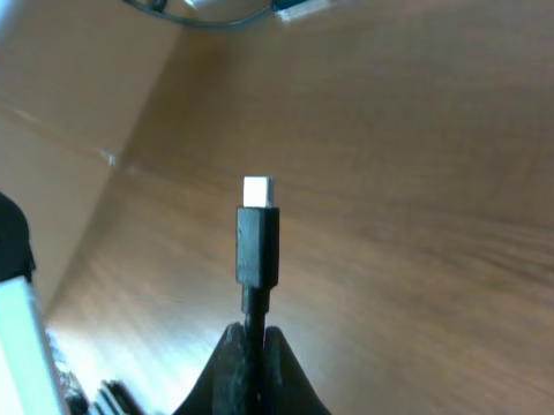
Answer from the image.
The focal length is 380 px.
Depth comparison between the surface at x=322, y=149 and the surface at x=344, y=272: which is farther?
Answer: The surface at x=322, y=149.
Check whether the distance from the camera to the surface at x=237, y=198 exceeds 1000mm.
Answer: No.
How far is the surface at x=126, y=234 beyond the surface at x=474, y=240 as seen from the camera? [millimeters]
Answer: 373mm.
Camera-to-surface at x=260, y=141 range? [millimeters]
Answer: 538mm.
